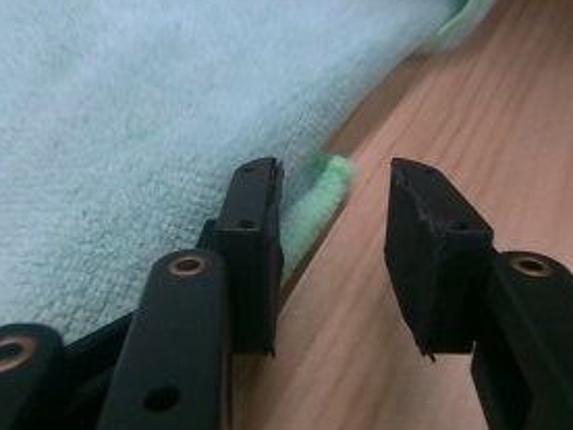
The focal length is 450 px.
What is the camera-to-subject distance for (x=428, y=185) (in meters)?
0.09

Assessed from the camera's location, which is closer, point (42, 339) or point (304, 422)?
point (42, 339)

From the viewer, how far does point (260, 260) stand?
77 mm

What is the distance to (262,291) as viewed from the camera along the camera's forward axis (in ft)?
0.26

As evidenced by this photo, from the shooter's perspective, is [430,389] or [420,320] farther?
[430,389]

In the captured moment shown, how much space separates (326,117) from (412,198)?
0.05 meters

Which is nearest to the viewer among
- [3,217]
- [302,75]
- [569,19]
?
[3,217]

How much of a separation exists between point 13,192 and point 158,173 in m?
0.03

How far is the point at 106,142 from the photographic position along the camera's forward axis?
11.2 centimetres

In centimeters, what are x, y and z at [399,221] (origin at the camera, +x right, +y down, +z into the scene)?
(2.3, 0.1, 9.1)

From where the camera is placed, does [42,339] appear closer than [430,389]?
Yes

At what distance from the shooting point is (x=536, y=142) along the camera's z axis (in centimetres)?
14.2

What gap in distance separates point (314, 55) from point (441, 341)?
0.09m

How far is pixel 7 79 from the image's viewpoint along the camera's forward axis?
13.4cm

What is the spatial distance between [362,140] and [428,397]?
2.86 inches

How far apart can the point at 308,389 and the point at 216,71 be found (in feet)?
0.29

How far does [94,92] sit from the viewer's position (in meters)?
0.12

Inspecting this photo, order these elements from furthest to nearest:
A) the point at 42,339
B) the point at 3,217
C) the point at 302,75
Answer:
the point at 302,75, the point at 3,217, the point at 42,339

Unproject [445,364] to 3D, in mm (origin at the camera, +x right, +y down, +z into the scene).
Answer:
(40, 37, 111)

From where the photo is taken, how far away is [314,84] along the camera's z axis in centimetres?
12.6

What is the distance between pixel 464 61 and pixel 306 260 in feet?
0.31

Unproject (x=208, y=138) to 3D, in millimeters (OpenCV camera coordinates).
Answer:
(-19, -19, 113)

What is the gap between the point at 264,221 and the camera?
0.08 m
